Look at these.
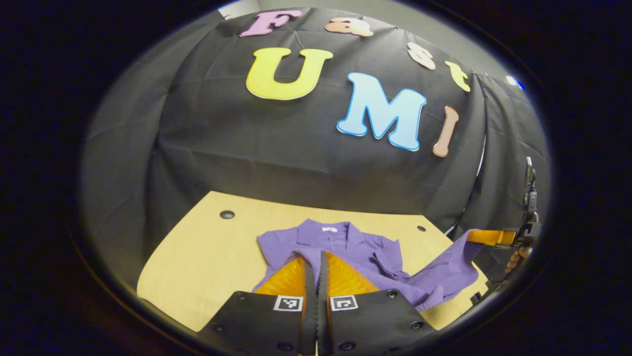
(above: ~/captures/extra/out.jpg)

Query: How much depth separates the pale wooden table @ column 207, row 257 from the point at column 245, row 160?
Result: 12.5 inches.
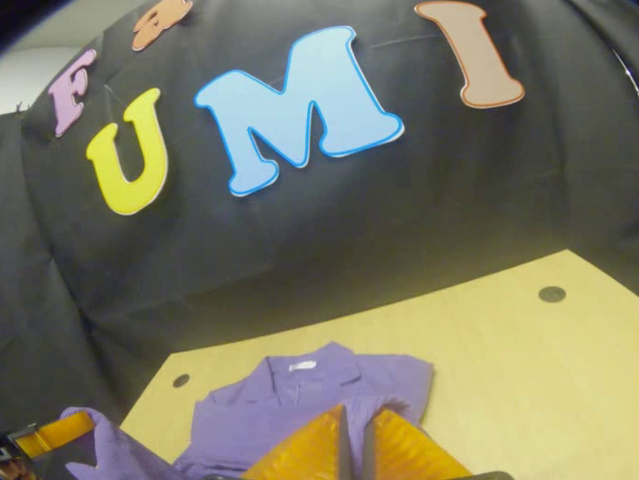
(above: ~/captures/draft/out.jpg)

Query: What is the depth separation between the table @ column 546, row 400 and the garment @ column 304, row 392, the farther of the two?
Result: 7.3 inches.
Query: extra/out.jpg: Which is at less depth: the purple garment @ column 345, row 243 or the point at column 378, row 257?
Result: The point at column 378, row 257.
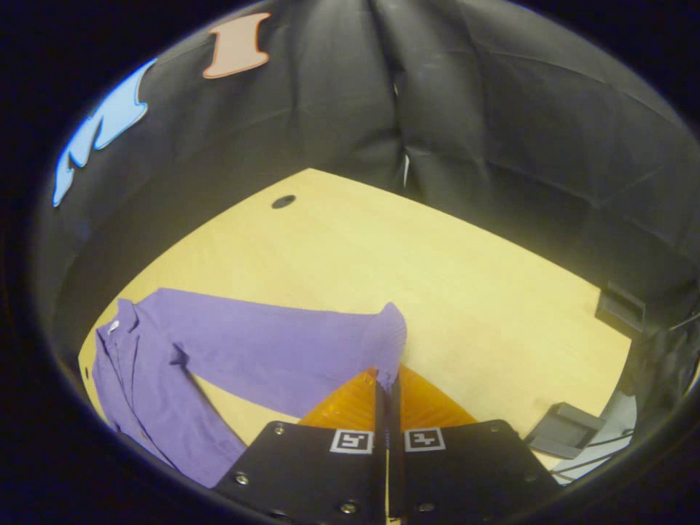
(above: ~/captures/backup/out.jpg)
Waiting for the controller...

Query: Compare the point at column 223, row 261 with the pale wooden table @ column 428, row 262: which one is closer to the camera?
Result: The pale wooden table @ column 428, row 262.
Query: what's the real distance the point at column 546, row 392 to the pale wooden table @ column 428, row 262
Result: 7.5 inches.
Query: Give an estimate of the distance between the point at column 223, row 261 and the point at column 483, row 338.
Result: 14.3 inches.
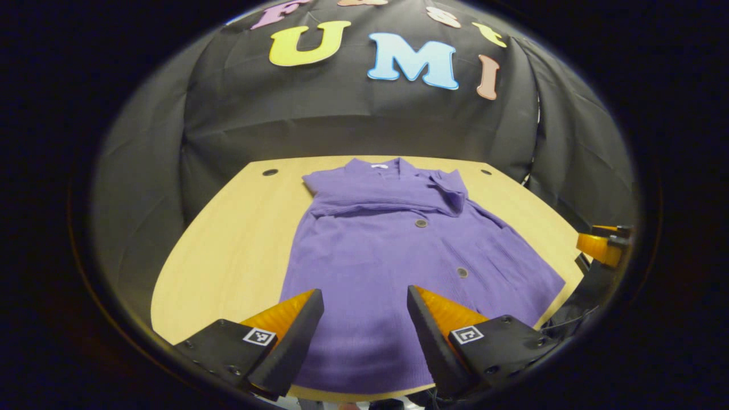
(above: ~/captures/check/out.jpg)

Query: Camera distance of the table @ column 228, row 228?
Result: 12.2 inches.
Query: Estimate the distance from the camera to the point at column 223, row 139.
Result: 23.3 inches.
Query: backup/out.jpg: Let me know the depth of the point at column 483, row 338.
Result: 6.4 inches.
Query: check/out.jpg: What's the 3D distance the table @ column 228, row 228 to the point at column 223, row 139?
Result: 24.2 inches.
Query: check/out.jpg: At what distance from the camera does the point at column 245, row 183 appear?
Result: 19.6 inches.
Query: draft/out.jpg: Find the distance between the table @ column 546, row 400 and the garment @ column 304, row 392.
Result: 14.0 inches.
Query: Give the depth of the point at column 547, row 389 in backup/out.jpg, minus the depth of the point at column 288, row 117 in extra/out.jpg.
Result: -17.9 inches.
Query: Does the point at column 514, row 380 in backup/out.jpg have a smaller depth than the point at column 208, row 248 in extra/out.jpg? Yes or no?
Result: Yes.
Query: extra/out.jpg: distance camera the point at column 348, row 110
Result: 22.3 inches.
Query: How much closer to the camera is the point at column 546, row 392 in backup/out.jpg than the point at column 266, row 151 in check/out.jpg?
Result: 22.3 inches.
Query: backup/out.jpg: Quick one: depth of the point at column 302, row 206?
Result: 15.9 inches.
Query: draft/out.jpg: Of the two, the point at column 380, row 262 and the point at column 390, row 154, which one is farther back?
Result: The point at column 380, row 262.
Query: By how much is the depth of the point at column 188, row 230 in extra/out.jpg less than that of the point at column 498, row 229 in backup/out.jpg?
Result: 6.4 inches.
